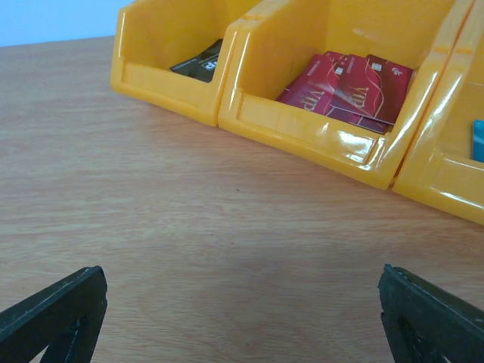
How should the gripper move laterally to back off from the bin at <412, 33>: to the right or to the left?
Left

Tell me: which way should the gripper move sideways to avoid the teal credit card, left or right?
Left

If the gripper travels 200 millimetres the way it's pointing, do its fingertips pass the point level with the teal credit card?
Yes

